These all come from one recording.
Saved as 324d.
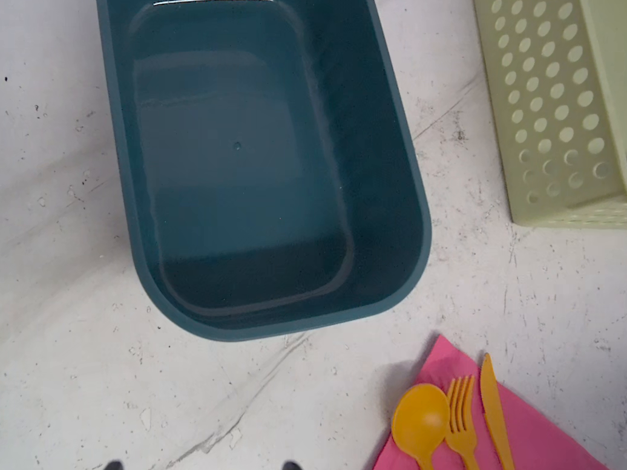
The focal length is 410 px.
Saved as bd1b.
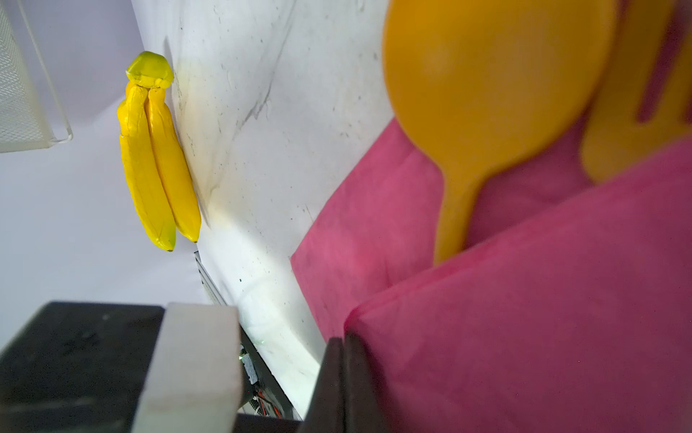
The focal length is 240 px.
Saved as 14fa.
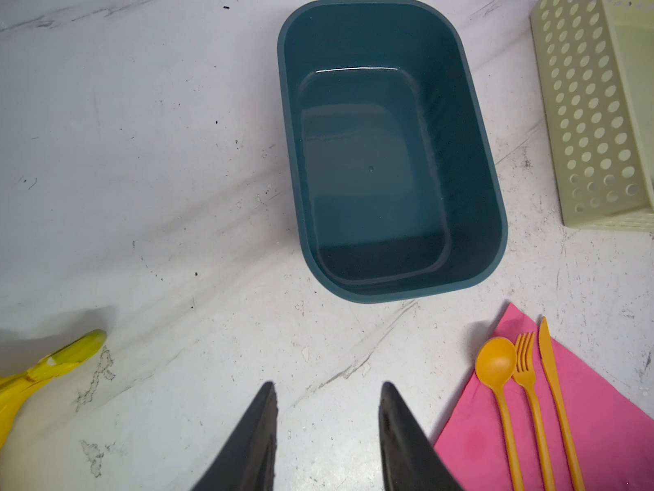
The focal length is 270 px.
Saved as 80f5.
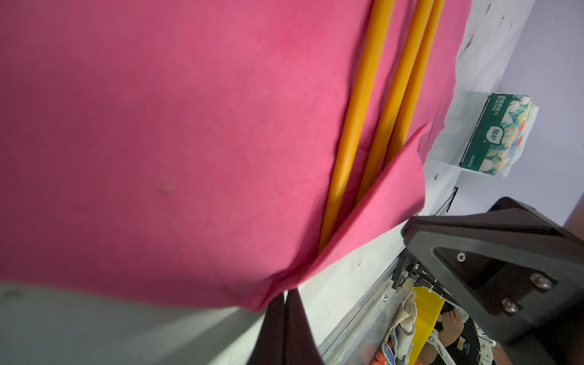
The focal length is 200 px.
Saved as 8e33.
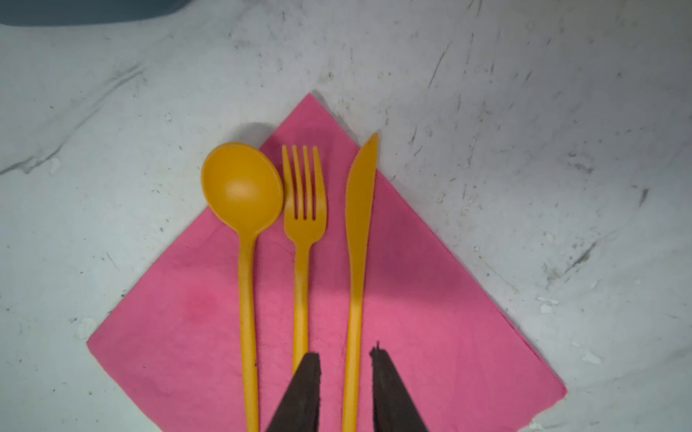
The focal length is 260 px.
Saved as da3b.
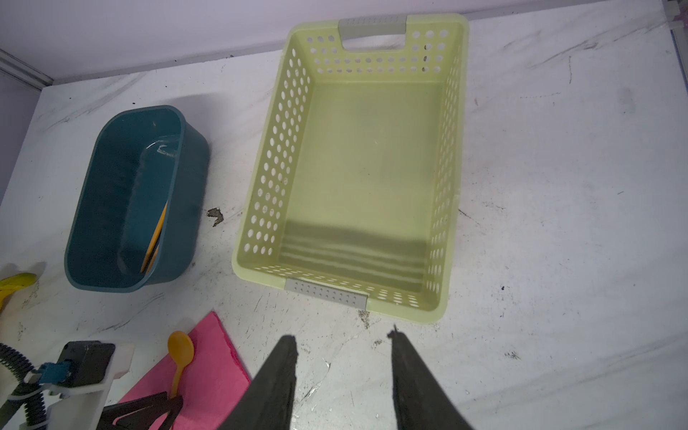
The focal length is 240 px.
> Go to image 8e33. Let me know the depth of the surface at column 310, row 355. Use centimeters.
8.9 centimetres
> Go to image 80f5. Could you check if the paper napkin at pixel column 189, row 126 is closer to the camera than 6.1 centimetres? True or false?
True
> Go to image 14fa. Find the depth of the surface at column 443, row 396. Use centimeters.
25.2 centimetres
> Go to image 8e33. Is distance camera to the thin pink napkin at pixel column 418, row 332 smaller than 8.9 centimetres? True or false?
False
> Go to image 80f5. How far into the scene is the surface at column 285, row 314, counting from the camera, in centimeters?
7.5 centimetres
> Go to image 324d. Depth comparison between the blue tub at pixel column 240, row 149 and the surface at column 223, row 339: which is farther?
The blue tub at pixel column 240, row 149
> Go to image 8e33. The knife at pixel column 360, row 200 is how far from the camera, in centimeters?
13.5 centimetres
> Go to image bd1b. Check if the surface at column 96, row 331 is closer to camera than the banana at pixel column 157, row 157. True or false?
True
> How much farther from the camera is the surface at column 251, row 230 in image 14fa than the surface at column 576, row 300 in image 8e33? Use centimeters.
12.2 centimetres
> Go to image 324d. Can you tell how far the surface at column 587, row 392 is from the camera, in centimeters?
35.2 centimetres
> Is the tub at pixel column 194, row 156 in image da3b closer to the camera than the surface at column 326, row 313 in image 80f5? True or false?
False
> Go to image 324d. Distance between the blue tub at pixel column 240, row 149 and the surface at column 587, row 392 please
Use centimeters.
29.9 centimetres
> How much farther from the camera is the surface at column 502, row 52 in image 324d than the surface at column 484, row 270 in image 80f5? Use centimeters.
23.2 centimetres
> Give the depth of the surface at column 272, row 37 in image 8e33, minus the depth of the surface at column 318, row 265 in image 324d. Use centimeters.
-15.3 centimetres
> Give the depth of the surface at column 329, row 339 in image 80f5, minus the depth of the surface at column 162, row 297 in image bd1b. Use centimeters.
-36.5 centimetres
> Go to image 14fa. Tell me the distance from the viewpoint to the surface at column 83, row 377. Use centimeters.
22.7 centimetres
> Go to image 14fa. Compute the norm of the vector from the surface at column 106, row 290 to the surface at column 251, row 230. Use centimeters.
13.0 centimetres
